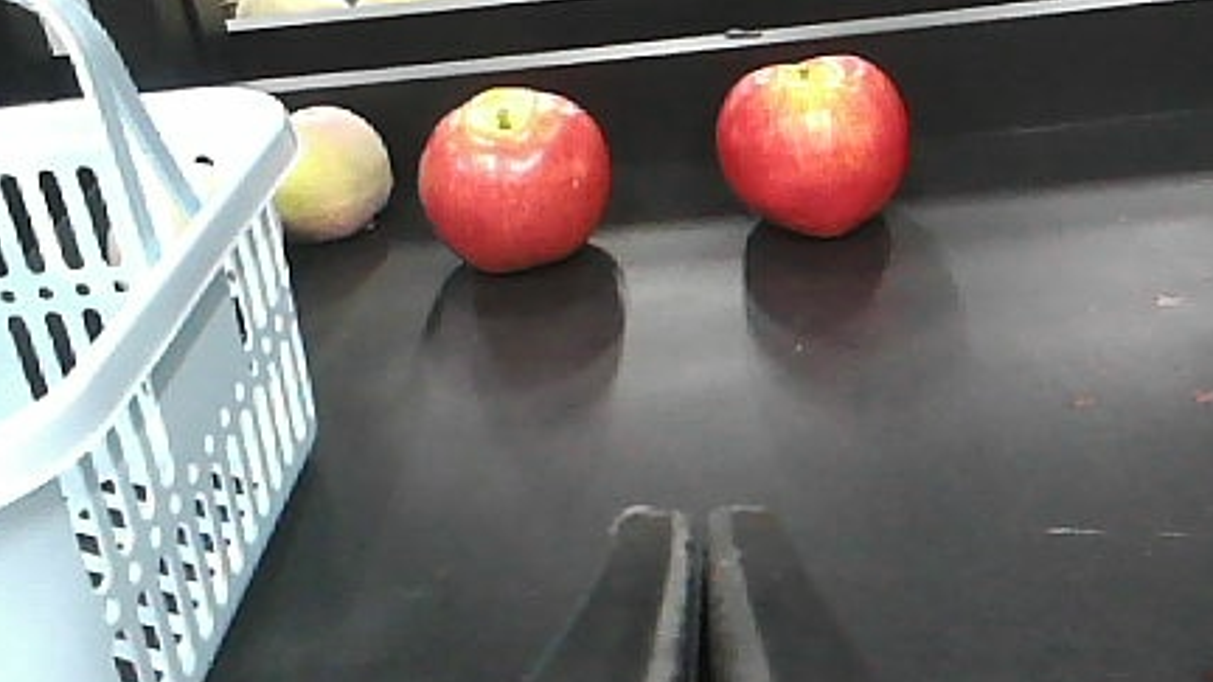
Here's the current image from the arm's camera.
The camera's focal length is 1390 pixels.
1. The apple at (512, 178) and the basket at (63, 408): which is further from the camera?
apple
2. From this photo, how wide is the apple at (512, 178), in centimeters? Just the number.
9.6
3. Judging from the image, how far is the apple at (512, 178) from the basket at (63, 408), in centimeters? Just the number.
34.2
